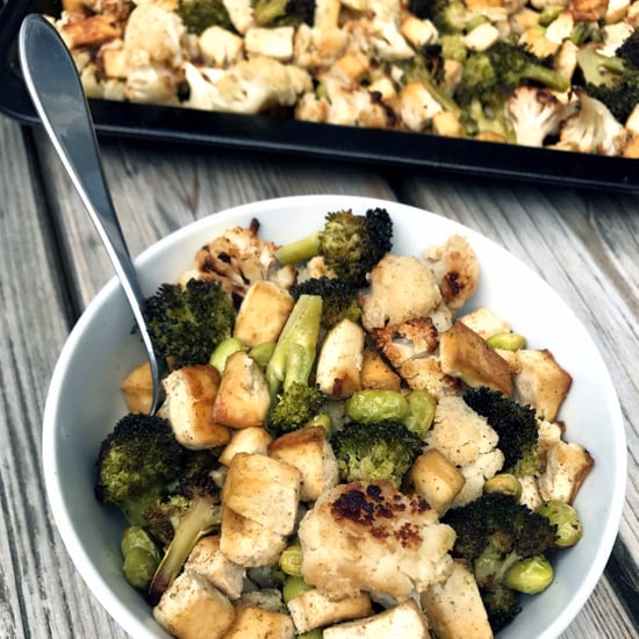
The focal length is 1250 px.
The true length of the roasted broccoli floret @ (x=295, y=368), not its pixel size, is 4.2 centimeters.
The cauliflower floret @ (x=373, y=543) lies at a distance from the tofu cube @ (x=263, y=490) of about 3.5 centimeters.
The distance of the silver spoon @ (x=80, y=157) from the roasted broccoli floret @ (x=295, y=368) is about 9.5 centimeters.
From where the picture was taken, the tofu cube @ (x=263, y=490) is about 33.7 centimeters away.
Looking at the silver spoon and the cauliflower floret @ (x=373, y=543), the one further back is the silver spoon.
